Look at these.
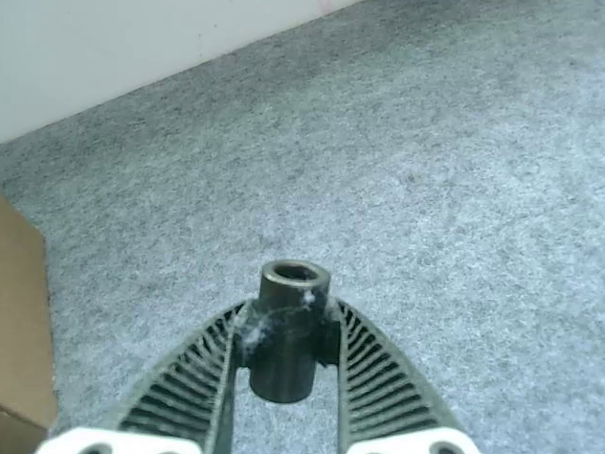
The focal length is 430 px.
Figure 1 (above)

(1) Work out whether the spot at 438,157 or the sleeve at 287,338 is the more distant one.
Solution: The spot at 438,157
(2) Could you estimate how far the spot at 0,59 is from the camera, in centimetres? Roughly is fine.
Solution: About 36 centimeters
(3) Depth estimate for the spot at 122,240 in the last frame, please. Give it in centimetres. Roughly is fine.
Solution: About 28 centimeters
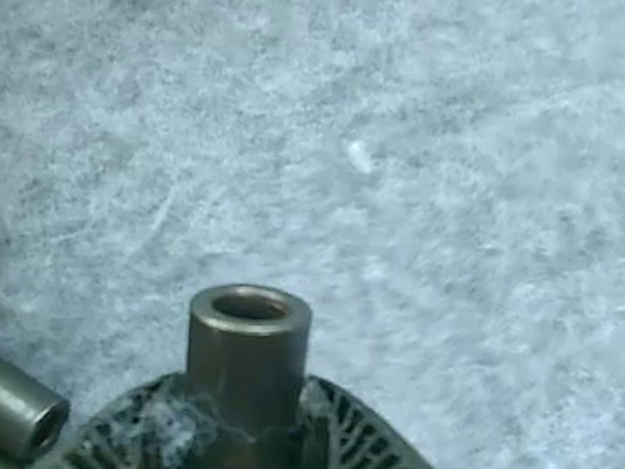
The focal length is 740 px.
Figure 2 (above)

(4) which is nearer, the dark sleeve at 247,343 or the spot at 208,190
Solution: The dark sleeve at 247,343
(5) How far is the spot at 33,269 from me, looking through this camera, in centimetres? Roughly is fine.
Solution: About 19 centimeters
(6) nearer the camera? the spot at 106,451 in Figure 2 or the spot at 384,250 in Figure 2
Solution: The spot at 106,451 in Figure 2
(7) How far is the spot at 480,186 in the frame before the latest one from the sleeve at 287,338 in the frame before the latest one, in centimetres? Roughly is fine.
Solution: About 18 centimeters
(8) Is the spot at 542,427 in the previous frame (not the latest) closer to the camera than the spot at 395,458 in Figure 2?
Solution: No
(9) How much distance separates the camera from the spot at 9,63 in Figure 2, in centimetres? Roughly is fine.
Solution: About 21 centimeters
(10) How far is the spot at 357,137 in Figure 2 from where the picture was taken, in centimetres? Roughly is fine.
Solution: About 19 centimeters
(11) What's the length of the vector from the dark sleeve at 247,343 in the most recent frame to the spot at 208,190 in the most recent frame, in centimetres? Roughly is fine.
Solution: About 10 centimeters
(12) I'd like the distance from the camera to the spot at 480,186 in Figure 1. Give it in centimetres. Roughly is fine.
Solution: About 24 centimeters
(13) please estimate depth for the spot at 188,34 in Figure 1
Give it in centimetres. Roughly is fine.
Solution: About 40 centimeters
